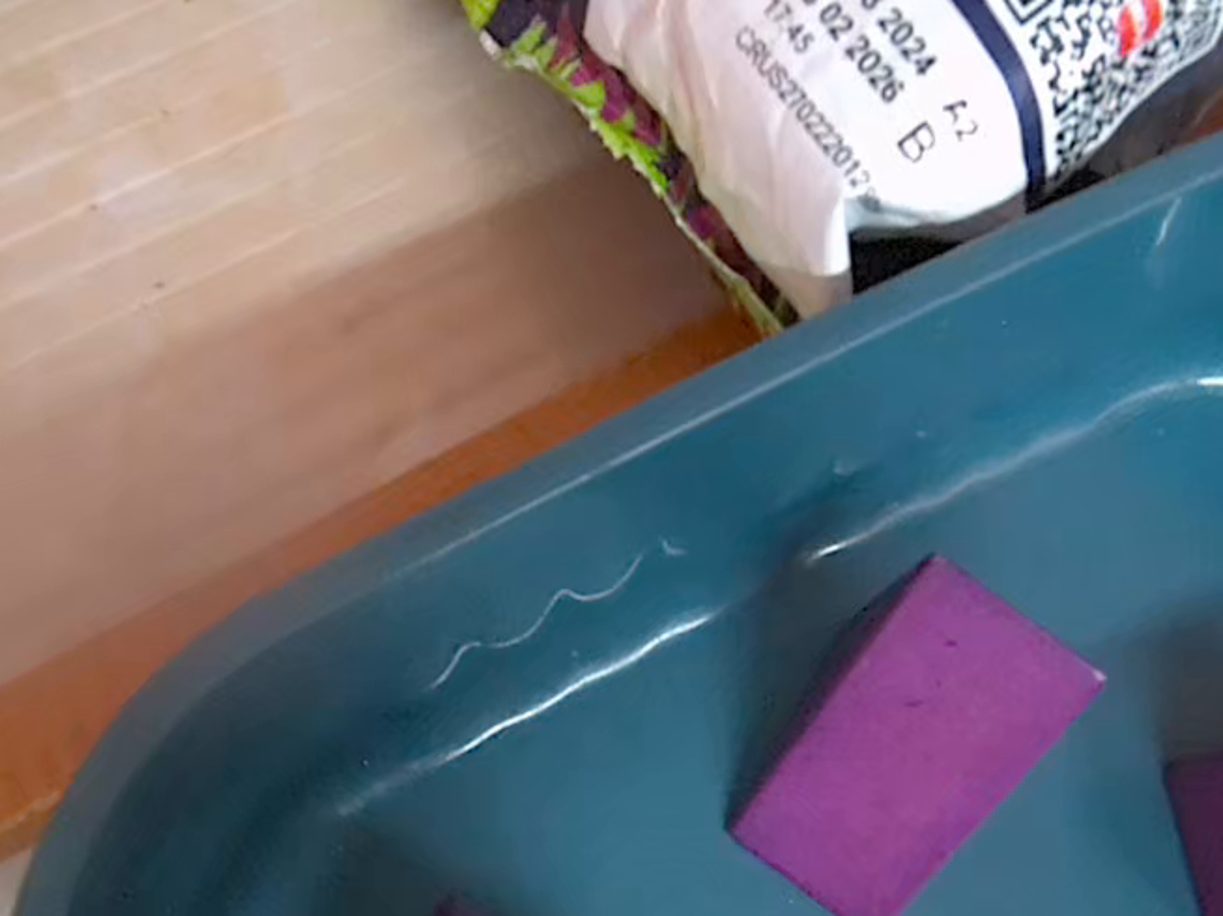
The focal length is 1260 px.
**Question:** Is the purple brick located at [949, 700] narrow enough to fit between fingers with a 0.02 meters opening? Yes or no?
**Answer:** No

**Question:** State which way the purple brick located at [949, 700] must move sideways for it to be horizontally centred in the photo.
**Answer:** Left

